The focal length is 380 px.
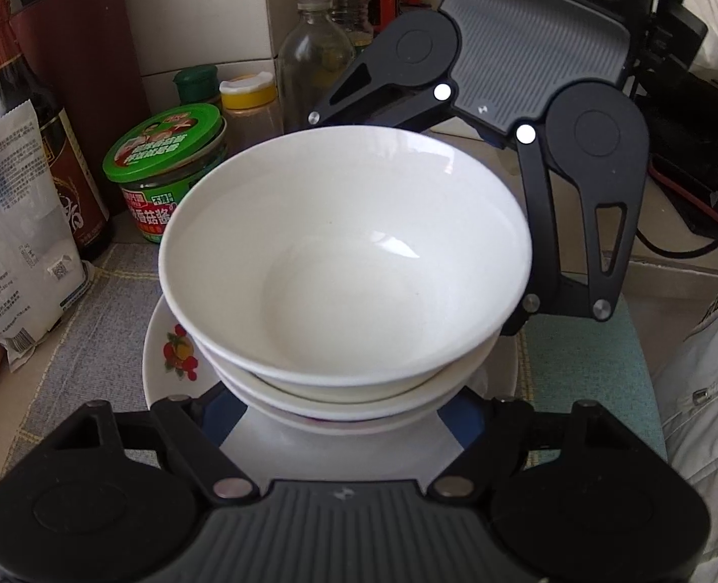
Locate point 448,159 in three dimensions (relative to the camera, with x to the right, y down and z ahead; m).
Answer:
(0.033, -0.049, 0.131)

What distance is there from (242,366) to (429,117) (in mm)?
125

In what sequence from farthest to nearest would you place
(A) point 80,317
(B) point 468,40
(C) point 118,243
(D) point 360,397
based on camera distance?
(C) point 118,243, (A) point 80,317, (B) point 468,40, (D) point 360,397

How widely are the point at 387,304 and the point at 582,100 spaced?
109 millimetres

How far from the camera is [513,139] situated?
0.13 meters

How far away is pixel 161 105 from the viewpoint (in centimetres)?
32.3

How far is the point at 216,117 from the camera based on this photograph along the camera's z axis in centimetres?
25.0

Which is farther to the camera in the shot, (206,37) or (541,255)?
(206,37)

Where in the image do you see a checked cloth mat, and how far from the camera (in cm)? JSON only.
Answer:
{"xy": [96, 313], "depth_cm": 23.0}

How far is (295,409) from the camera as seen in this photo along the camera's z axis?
0.09 meters

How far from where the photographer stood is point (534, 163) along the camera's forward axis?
122 millimetres

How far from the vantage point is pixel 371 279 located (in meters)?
0.15

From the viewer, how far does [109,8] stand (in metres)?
0.20

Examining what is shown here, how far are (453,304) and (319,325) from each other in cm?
4.8

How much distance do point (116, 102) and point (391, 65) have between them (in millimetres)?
270

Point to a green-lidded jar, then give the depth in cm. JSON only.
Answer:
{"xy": [171, 162], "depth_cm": 22.4}

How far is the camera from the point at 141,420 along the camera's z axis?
0.277 ft

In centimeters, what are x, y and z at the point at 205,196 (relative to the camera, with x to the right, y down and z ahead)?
(-5.3, -3.3, 12.0)

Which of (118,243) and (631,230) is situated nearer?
(631,230)
